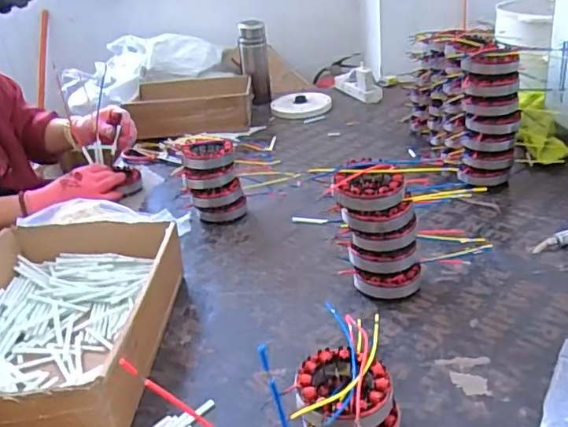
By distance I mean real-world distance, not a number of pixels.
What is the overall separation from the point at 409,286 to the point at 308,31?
4.781 ft

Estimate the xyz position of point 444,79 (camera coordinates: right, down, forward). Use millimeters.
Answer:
(288, -239, 972)

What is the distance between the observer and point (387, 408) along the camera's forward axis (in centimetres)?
47.6

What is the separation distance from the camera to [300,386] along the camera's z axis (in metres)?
0.486

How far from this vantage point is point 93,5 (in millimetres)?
1841

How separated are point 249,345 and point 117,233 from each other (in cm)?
27.1

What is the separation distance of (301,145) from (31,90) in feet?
4.612

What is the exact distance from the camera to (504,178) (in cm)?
92.0

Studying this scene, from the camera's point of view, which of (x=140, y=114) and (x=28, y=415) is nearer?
(x=28, y=415)

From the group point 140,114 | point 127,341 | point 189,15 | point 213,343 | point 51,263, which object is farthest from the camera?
point 189,15

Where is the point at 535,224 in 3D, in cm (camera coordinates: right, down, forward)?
(37.5, 1.7, 80.9)

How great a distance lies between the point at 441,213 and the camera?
2.864 feet

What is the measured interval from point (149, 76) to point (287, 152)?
1.839ft

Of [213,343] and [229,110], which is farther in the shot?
[229,110]

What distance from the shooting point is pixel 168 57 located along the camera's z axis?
4.973 feet

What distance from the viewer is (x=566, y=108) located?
1019 millimetres

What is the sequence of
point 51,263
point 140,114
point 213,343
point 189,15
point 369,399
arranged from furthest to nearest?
1. point 189,15
2. point 140,114
3. point 51,263
4. point 213,343
5. point 369,399

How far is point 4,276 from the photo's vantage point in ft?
2.338

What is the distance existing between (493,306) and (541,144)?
0.466 m

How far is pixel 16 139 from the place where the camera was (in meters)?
1.146

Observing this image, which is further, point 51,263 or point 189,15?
point 189,15

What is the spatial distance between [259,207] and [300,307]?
29.2 centimetres

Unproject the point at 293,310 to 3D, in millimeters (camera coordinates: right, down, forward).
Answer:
(11, 122, 688)
